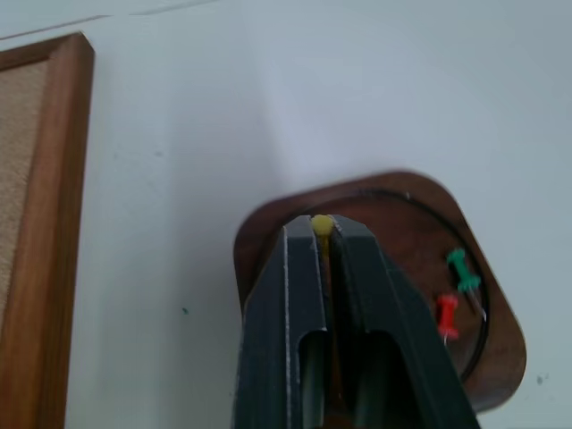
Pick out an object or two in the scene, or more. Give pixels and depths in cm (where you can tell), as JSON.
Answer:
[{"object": "red pin", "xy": [446, 315], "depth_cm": 13.0}, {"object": "yellow pushpin", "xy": [321, 223], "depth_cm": 9.1}, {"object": "reddish-brown tray", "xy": [269, 246]}, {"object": "green pin", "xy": [460, 267], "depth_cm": 13.8}]

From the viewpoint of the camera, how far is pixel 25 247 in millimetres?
162

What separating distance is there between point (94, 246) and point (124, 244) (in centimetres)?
1.5

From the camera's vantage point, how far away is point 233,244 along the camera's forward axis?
161 millimetres

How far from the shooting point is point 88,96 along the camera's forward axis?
0.208 metres

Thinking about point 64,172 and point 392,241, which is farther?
point 64,172

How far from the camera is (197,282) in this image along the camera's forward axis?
0.155 m

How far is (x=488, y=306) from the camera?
0.430 ft

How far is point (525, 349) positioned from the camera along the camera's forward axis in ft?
0.403

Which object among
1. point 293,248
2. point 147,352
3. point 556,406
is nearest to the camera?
point 293,248

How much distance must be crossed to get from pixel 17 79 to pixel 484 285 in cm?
28.6

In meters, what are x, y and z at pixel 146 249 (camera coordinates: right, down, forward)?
(-0.063, 0.016, 0.164)

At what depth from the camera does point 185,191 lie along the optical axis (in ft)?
0.583

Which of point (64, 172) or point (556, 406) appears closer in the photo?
point (556, 406)

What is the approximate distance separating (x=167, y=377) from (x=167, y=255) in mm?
52

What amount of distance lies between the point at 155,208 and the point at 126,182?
2.5cm

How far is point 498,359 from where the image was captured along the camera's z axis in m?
0.121

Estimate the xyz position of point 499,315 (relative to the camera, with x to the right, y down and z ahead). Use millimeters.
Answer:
(81, 37, 129)
